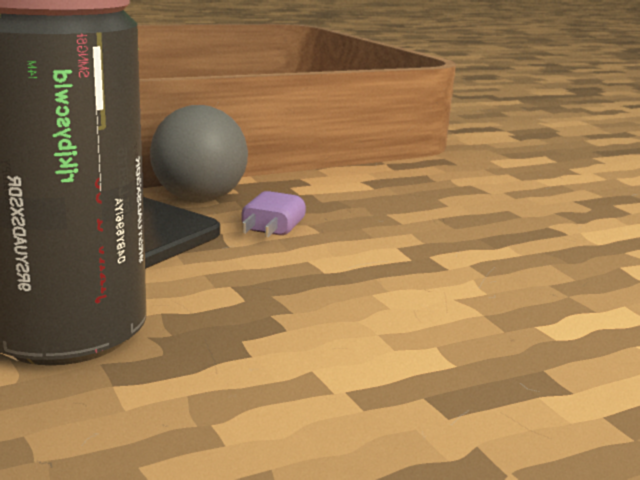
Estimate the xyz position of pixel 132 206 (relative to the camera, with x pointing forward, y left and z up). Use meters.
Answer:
(0.278, 0.068, 0.012)

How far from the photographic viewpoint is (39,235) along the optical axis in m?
0.257

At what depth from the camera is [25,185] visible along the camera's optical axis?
251mm

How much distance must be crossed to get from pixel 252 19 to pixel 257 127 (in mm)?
955

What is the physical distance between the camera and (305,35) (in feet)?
2.518

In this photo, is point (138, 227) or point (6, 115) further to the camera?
point (138, 227)

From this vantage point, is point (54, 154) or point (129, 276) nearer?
point (54, 154)

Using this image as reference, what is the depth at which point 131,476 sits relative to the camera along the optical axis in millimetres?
229

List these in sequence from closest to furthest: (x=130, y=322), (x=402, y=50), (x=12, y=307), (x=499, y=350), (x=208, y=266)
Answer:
1. (x=12, y=307)
2. (x=130, y=322)
3. (x=499, y=350)
4. (x=208, y=266)
5. (x=402, y=50)

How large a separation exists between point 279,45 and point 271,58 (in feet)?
0.050

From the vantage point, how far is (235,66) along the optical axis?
0.757 m

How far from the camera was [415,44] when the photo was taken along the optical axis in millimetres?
1196

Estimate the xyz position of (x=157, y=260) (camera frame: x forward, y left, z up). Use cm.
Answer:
(36.9, 7.8, -1.0)

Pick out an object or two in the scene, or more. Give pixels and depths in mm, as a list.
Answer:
- plug (273, 213): 410 mm

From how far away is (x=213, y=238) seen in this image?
402mm

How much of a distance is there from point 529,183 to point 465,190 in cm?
5.4

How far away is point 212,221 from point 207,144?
4.7cm

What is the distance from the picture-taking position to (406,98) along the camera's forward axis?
554 mm
